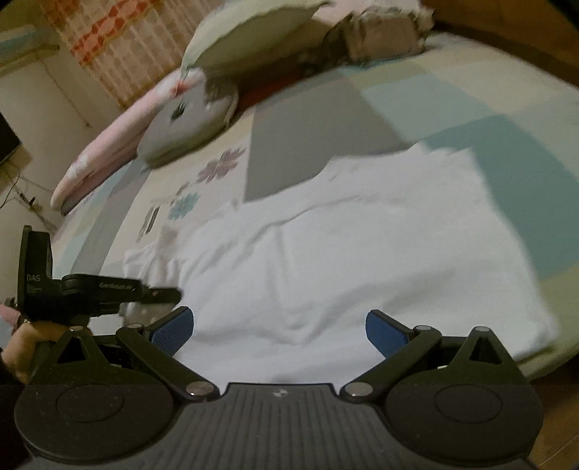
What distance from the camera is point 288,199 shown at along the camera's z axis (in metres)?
0.319

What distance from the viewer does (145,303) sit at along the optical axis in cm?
25.1

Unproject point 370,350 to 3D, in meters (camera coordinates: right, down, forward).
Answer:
(0.066, 0.075, 0.177)

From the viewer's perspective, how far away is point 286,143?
1.430 feet

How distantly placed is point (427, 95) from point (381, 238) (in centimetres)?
33.2

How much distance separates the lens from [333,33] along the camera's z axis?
1.968 ft

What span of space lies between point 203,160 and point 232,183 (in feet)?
0.611

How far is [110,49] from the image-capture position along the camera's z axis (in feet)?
5.384

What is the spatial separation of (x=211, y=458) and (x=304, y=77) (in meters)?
0.801

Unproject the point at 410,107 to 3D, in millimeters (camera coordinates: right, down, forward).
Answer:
(211, -226, 355)

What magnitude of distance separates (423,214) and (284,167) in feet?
0.754

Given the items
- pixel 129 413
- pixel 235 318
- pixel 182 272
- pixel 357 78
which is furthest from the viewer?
pixel 357 78

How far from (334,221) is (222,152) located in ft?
1.237

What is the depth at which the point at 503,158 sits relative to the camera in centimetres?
21.7

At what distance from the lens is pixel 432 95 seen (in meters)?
0.353

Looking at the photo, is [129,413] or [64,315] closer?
[129,413]

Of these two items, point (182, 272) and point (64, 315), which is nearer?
point (64, 315)

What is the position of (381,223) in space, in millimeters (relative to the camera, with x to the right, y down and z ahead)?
(91, -21, 231)

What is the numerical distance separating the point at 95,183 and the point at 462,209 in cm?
133.2

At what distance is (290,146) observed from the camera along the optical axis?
42.2 cm

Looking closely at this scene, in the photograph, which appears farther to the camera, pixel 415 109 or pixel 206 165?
pixel 206 165

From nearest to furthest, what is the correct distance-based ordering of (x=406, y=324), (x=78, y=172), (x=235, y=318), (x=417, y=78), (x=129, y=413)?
(x=129, y=413) → (x=406, y=324) → (x=235, y=318) → (x=417, y=78) → (x=78, y=172)

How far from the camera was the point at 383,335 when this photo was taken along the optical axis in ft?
0.379
